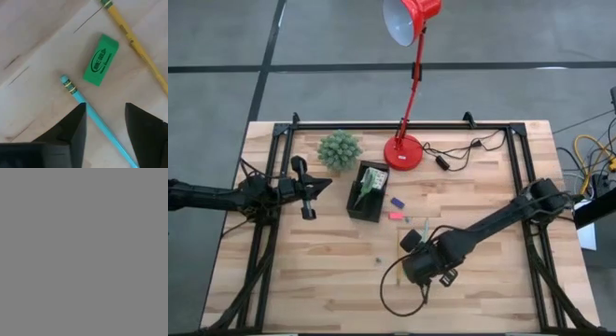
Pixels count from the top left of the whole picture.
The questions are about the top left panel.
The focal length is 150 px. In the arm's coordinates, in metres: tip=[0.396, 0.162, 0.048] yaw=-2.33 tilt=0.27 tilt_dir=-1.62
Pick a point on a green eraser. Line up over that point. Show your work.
Green eraser: at (100, 66)
Going straight down, the gripper lands at: (94, 91)
Gap right in the image ≈ 0.006 m
Gap up in the image ≈ 0.027 m
Image right, in the arm's axes = (cos(yaw), sin(yaw)) = (cos(-2.33), sin(-2.33)) = (-0.688, -0.725)
Image up, in the arm's axes = (-sin(yaw), cos(yaw)) = (0.725, -0.688)
Move = gap right * image right + gap up * image up = 0.006 * (-0.688, -0.725) + 0.027 * (0.725, -0.688) = (0.015, -0.023) m
New position = tip + move = (0.396, 0.162) + (0.015, -0.023) = (0.411, 0.139) m
Distance to move = sqrt(0.015^2 + (-0.023)^2) = 0.027 m
Lined up before moving (within 0.02 m)? 0.027 >= 0.02, so no
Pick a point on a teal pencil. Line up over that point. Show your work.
Teal pencil: at (95, 118)
Going straight down, the gripper lands at: (94, 91)
Gap right in the image ≈ 0.002 m
Gap up in the image ≈ -0.030 m
Image right, in the arm's axes = (cos(yaw), sin(yaw)) = (cos(-2.33), sin(-2.33)) = (-0.688, -0.725)
Image up, in the arm's axes = (-sin(yaw), cos(yaw)) = (0.725, -0.688)
Move = gap right * image right + gap up * image up = 0.002 * (-0.688, -0.725) + (-0.030) * (0.725, -0.688) = (-0.023, 0.019) m
New position = tip + move = (0.396, 0.162) + (-0.023, 0.019) = (0.373, 0.181) m
Distance to move = sqrt((-0.023)^2 + 0.019^2) = 0.030 m
Lined up before moving (within 0.02 m)? 0.030 >= 0.02, so no
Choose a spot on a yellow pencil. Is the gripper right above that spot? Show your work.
Yellow pencil: at (144, 56)
Going straight down, the gripper lands at: (94, 91)
Gap right in the image ≈ 0.055 m
Gap up in the image ≈ 0.037 m
Image right, in the arm's axes = (cos(yaw), sin(yaw)) = (cos(-2.33), sin(-2.33)) = (-0.688, -0.725)
Image up, in the arm's axes = (-sin(yaw), cos(yaw)) = (0.725, -0.688)
Move = gap right * image right + gap up * image up = 0.055 * (-0.688, -0.725) + 0.037 * (0.725, -0.688) = (-0.011, -0.065) m
New position = tip + move = (0.396, 0.162) + (-0.011, -0.065) = (0.385, 0.097) m
Distance to move = sqrt((-0.011)^2 + (-0.065)^2) = 0.066 m
Lined up (within 0.02 m)? 0.066 >= 0.02, so no
